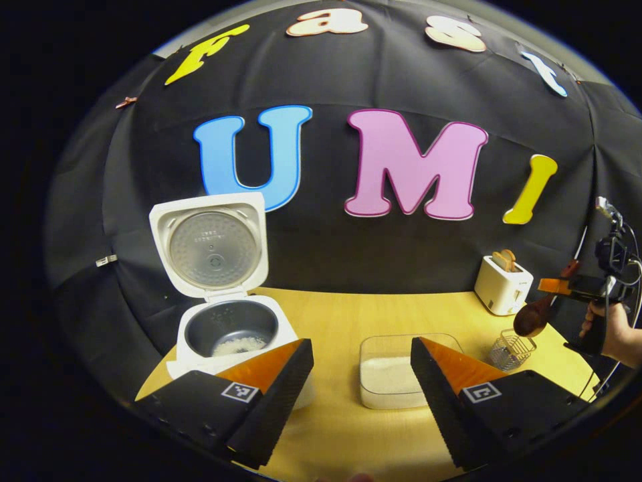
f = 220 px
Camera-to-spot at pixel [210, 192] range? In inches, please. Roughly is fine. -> 22 inches
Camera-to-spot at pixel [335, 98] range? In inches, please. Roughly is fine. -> 16 inches
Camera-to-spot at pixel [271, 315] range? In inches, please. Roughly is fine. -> 17 inches
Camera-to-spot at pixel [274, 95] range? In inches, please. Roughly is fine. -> 17 inches
